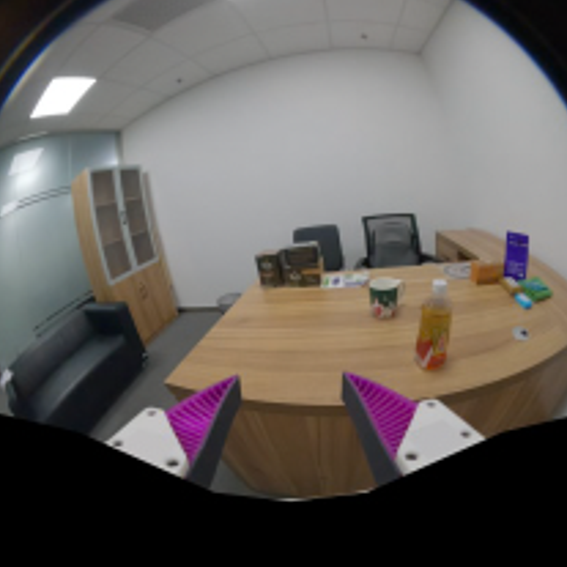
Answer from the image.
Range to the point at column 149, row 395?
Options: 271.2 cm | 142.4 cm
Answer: 142.4 cm
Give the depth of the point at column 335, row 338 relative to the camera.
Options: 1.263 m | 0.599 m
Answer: 0.599 m
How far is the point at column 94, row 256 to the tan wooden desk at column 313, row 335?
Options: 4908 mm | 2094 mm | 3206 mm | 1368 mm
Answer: 2094 mm
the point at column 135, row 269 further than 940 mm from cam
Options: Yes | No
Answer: Yes
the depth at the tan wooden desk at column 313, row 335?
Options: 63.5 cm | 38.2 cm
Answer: 63.5 cm
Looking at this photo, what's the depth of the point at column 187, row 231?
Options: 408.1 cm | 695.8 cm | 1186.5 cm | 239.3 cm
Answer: 239.3 cm
